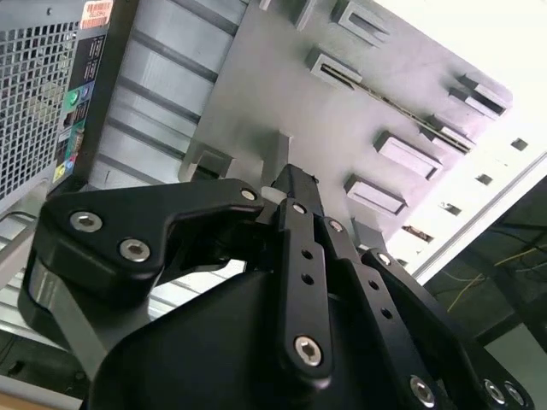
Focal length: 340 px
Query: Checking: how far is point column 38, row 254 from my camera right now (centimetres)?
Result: Roughly 7.2 centimetres
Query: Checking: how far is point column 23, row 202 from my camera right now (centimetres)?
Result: Roughly 25.7 centimetres
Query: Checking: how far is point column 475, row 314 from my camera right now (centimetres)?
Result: Roughly 160.6 centimetres
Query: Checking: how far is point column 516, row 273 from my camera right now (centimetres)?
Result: Roughly 141.3 centimetres
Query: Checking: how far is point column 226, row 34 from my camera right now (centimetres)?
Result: Roughly 25.7 centimetres
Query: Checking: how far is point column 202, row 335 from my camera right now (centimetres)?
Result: Roughly 6.7 centimetres
